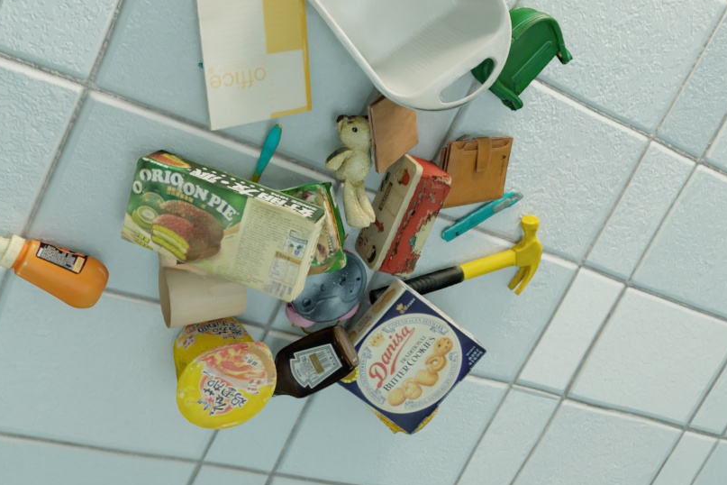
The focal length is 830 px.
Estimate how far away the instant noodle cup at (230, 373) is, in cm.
115.6
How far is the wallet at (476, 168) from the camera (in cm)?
123.5
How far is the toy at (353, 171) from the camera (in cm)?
113.6
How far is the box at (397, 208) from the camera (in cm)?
119.6
